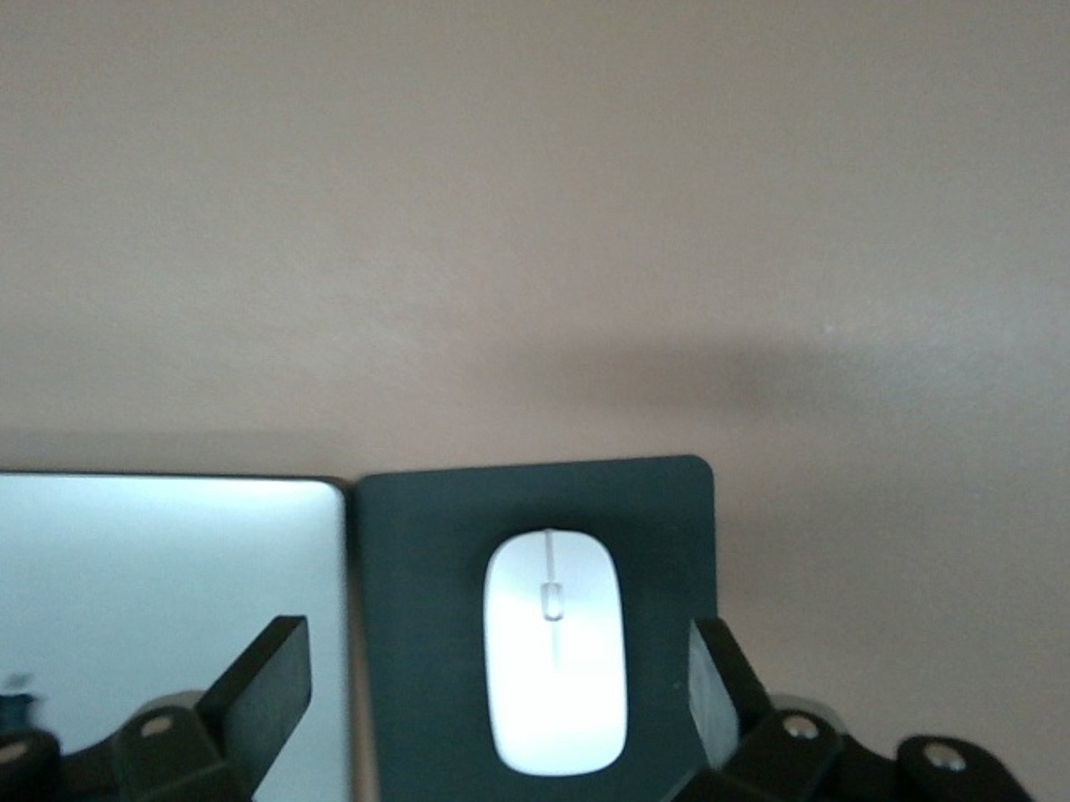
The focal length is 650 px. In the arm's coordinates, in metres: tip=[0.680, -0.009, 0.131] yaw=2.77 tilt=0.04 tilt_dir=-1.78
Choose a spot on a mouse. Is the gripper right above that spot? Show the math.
Mouse: at (552, 588)
Where the gripper would land: (518, 538)
Gap right in the picture: about 0.015 m
Gap up in the picture: about -0.021 m
Picture right, in the arm's axes = (cos(yaw), sin(yaw)) = (cos(2.77), sin(2.77)) = (-0.932, 0.363)
Picture up, in the arm's axes = (-sin(yaw), cos(yaw)) = (-0.363, -0.932)
Move = gap right * picture right + gap up * picture up = 0.015 * (-0.932, 0.363) + (-0.021) * (-0.363, -0.932) = (-0.006, 0.025) m
New position = tip + move = (0.680, -0.009) + (-0.006, 0.025) = (0.674, 0.016) m
Length of the move = sqrt((-0.006)^2 + 0.025^2) = 0.026 m
Lined up (within 0.02 m)? 0.026 >= 0.02, so no
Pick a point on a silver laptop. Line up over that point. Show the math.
Silver laptop: at (139, 580)
Where the gripper would land: (518, 538)
Gap right in the picture: about -0.166 m
Gap up in the picture: about -0.017 m
Picture right, in the arm's axes = (cos(yaw), sin(yaw)) = (cos(2.77), sin(2.77)) = (-0.932, 0.363)
Picture up, in the arm's axes = (-sin(yaw), cos(yaw)) = (-0.363, -0.932)
Move = gap right * picture right + gap up * picture up = -0.166 * (-0.932, 0.363) + (-0.017) * (-0.363, -0.932) = (0.161, -0.044) m
New position = tip + move = (0.680, -0.009) + (0.161, -0.044) = (0.841, -0.053) m
Length of the move = sqrt(0.161^2 + (-0.044)^2) = 0.167 m
Lined up to begin with (within 0.02 m)? 0.167 >= 0.02, so no
